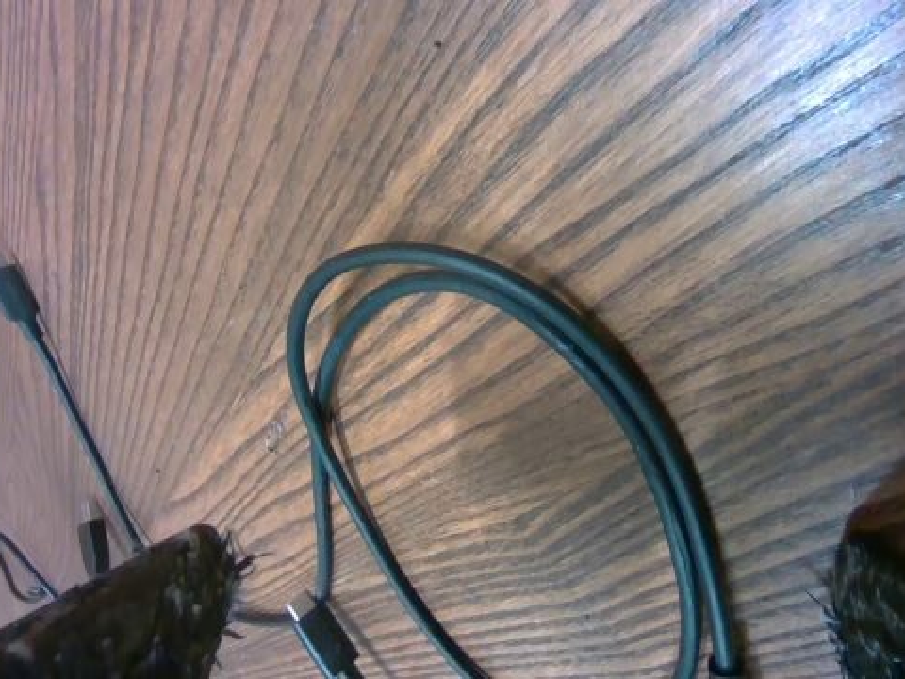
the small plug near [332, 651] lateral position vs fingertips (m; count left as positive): 0.074
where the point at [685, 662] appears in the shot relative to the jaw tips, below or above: below
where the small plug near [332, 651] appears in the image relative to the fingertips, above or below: below
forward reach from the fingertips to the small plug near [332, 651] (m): 0.076
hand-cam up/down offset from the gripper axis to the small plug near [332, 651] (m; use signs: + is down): 0.118
